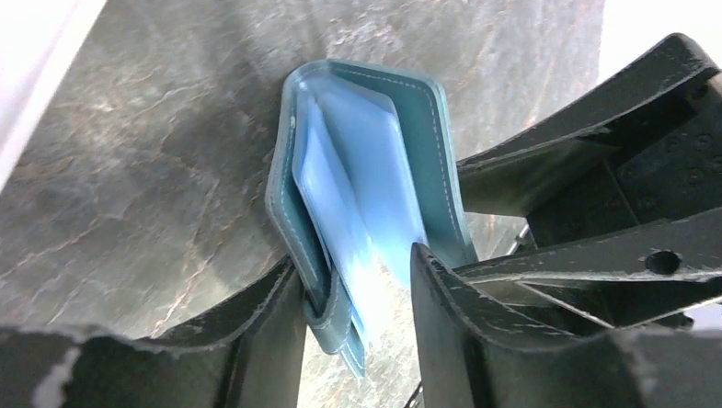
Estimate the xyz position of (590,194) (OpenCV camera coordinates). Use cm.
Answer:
(10.3, -0.4, 17.7)

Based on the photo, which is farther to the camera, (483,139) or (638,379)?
(483,139)

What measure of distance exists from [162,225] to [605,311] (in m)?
0.171

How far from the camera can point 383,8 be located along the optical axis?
0.622 feet

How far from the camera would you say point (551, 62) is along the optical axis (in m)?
0.385

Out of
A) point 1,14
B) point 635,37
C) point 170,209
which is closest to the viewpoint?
point 1,14

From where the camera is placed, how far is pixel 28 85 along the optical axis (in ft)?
0.239

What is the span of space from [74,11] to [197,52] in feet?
0.180

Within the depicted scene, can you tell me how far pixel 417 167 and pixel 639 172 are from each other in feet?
0.309

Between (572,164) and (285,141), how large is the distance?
12.5cm

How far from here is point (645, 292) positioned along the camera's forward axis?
14.6cm

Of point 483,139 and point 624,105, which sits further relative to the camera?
point 483,139

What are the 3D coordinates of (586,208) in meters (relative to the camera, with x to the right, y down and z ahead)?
(0.102, 0.002, 0.178)

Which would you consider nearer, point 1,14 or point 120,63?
point 1,14

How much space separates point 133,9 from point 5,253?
7.5 centimetres

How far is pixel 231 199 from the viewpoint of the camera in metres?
0.152

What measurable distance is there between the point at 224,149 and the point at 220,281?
0.172 feet

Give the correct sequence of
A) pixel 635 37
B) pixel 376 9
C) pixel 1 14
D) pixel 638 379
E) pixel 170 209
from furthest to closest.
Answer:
pixel 635 37
pixel 376 9
pixel 170 209
pixel 1 14
pixel 638 379

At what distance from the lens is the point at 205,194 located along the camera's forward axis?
0.471 feet

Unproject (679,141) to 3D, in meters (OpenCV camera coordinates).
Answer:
(0.121, -0.024, 0.148)

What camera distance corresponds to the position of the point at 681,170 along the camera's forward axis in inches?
5.77

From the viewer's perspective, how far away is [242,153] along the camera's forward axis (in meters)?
0.151

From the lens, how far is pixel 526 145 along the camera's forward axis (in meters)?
0.161
